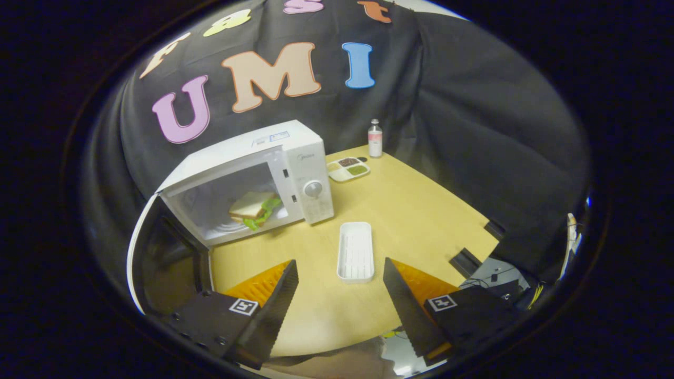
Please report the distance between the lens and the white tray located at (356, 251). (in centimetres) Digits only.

36.5

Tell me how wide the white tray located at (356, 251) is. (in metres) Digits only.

0.078

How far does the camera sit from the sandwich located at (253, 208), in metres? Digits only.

0.399

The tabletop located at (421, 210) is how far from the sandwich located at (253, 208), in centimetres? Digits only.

47.0

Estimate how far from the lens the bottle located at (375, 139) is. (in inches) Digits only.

25.9

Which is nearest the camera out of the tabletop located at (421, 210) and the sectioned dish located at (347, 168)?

tabletop

